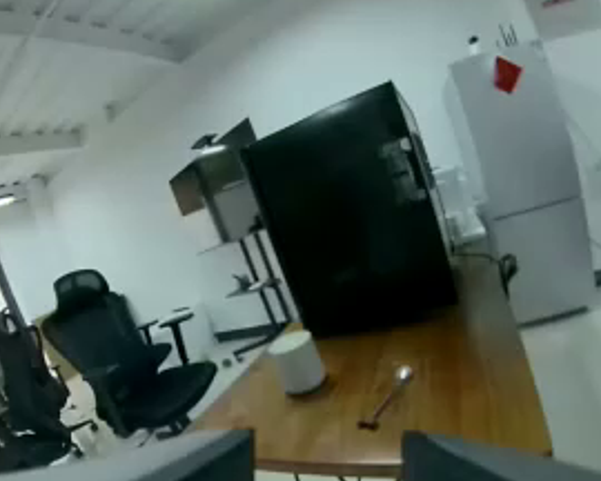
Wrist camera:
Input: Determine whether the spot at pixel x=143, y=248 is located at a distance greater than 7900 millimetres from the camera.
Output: No.
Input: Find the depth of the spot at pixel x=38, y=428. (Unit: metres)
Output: 1.386 metres.
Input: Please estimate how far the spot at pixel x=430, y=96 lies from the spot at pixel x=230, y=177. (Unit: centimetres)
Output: 153.2 centimetres.
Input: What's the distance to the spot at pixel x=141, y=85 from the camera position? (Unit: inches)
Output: 125.3 inches.
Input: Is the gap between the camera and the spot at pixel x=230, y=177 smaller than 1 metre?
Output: No.
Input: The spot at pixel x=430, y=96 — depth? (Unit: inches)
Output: 80.5 inches.
